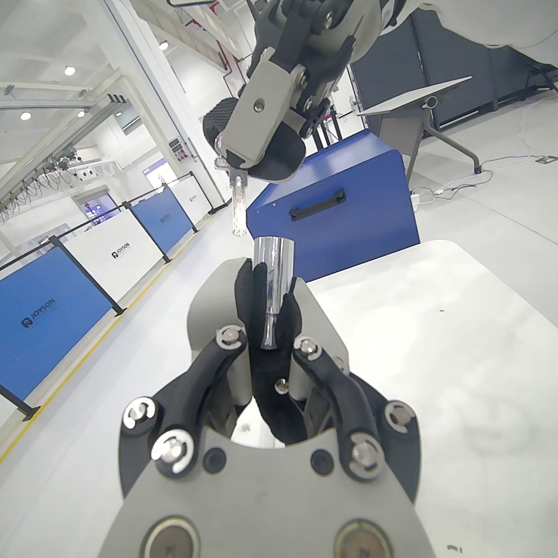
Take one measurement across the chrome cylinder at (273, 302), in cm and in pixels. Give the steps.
Physical size ≈ 5.3 cm
Edges: (273, 237), (273, 349)
Size in the image = 349 - 237 = 112 px
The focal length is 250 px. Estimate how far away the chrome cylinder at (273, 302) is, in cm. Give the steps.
Distance from the camera = focal length * physical size / size in the image = 250 * 5.3 / 112 = 11.8 cm
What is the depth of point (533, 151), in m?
1.901
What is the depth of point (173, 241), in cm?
485.2
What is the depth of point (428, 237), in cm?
166.9
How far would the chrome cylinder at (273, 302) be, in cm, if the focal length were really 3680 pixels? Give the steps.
Distance from the camera = focal length * physical size / size in the image = 3680 * 5.3 / 112 = 174.1 cm
